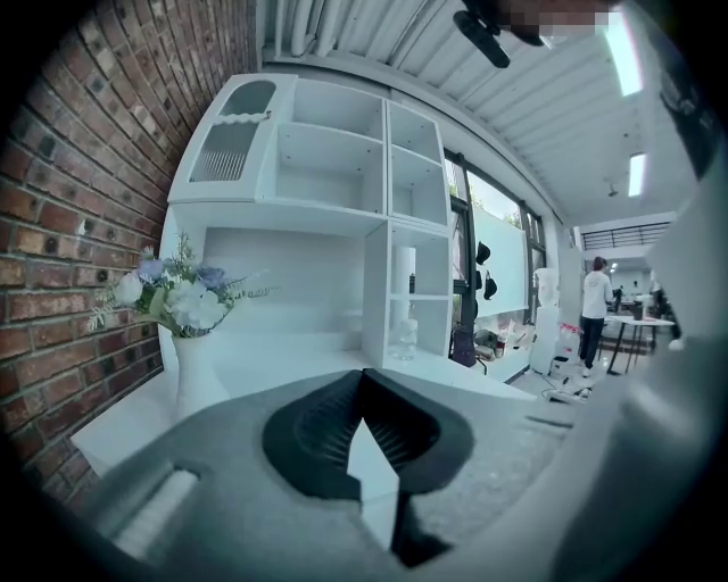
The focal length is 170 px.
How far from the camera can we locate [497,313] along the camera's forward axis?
180.5cm

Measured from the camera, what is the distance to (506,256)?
6.142 feet

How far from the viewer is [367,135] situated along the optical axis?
68.5cm

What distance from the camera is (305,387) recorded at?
83mm

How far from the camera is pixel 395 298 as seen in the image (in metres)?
0.540

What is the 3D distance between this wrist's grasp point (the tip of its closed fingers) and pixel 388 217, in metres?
0.513

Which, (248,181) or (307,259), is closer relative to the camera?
(248,181)

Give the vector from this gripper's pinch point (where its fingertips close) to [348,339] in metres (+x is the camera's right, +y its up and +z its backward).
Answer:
(-0.067, -0.173, -0.613)

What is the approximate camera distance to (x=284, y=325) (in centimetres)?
71.8

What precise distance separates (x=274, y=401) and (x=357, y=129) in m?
1.089

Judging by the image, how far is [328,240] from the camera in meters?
0.769

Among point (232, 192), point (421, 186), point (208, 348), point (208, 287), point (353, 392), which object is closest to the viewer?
point (353, 392)

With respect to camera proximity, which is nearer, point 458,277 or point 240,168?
point 240,168

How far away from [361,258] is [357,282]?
0.117 metres

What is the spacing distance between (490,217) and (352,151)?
6.650 ft

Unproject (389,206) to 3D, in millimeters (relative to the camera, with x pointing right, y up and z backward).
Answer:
(91, 268, -535)

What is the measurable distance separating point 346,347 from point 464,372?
0.471 metres

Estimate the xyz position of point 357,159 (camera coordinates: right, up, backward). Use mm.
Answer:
(-19, 536, -625)

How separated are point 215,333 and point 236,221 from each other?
44.0 centimetres

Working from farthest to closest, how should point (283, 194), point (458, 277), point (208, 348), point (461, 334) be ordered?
point (458, 277)
point (461, 334)
point (283, 194)
point (208, 348)

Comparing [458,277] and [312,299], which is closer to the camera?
[312,299]

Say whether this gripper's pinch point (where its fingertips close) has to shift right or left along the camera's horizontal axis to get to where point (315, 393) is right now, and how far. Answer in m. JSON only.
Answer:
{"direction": "left", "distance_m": 0.031}

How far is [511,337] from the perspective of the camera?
5.256ft

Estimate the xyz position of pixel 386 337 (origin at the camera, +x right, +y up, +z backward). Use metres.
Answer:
(0.076, -0.160, -0.532)

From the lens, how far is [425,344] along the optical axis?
721 millimetres

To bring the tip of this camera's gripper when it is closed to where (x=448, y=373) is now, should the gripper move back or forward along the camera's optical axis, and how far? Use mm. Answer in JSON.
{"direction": "forward", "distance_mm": 383}

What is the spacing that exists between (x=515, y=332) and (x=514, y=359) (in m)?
0.418
